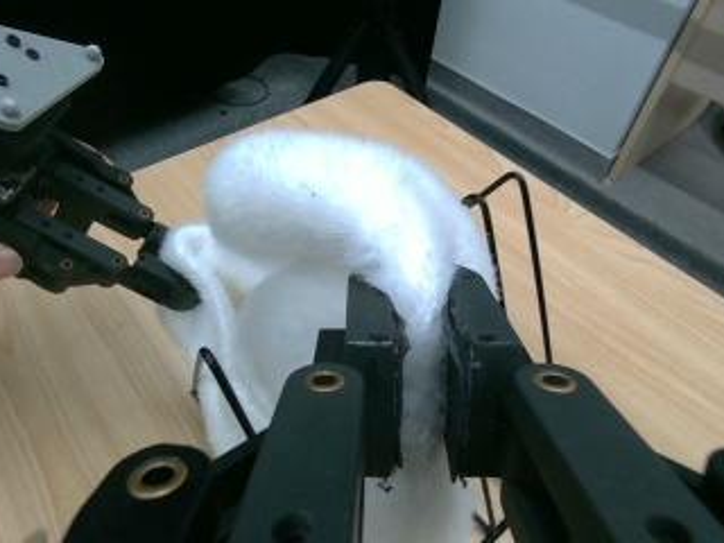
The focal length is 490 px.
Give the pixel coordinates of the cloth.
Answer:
(345,216)

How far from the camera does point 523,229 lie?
454mm

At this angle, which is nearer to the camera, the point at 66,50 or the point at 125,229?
the point at 66,50

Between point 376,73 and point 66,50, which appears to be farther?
point 376,73

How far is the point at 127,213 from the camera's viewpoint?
0.249 metres

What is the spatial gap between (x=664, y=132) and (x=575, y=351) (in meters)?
1.409

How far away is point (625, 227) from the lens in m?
1.352

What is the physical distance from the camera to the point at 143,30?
4.391ft

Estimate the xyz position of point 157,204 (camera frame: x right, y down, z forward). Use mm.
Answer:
(-190, -62, 460)

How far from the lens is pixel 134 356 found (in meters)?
0.357

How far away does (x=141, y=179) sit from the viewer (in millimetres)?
483

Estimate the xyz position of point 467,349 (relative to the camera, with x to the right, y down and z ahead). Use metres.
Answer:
(0.017, 0.012, 0.078)

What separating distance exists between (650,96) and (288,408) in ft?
4.816

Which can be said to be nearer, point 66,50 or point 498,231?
point 66,50

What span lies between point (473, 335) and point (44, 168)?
0.232 m

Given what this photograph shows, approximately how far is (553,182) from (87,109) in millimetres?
1364

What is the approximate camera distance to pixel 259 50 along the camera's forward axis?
1.607 m

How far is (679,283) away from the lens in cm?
41.6
